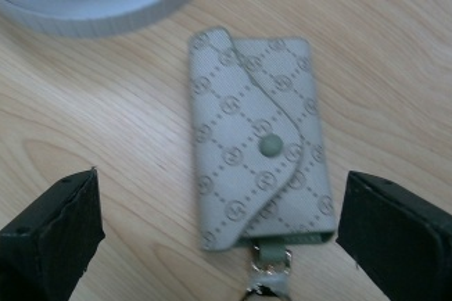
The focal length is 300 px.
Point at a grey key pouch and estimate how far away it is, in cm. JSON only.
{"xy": [257, 136], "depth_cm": 13.5}
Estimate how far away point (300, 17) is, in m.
0.178
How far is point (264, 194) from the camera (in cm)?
12.9
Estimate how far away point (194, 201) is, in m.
0.155
